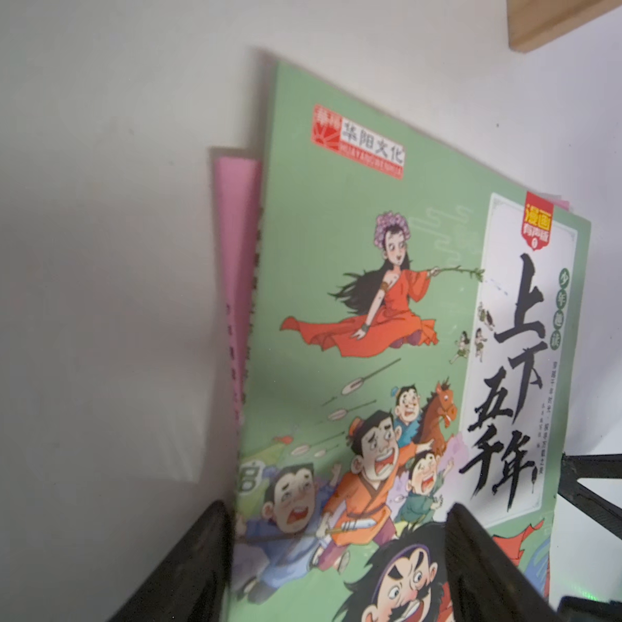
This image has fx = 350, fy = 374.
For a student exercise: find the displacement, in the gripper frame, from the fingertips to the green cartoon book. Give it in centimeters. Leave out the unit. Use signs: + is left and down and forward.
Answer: [-2.7, -4.6, +4.6]
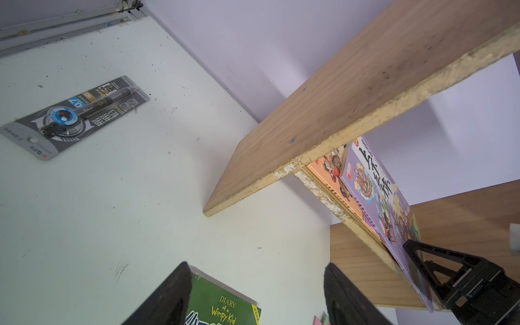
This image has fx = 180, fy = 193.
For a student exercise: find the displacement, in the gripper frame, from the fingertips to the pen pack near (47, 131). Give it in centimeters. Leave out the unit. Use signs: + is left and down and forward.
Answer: [+27.3, -2.0, +16.8]
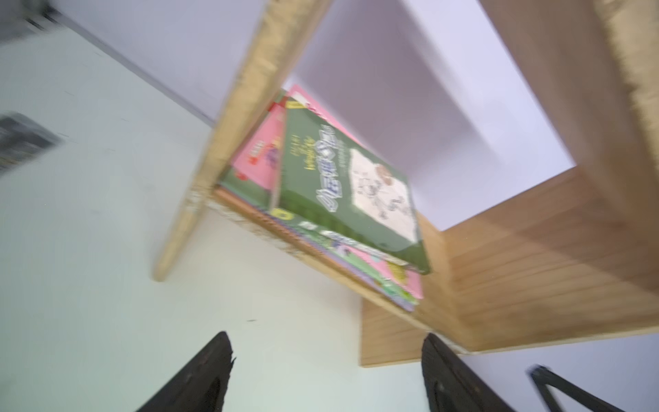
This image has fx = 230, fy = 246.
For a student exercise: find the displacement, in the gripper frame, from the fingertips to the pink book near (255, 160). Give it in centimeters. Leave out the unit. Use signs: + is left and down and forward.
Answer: [+6.1, -3.5, +13.0]
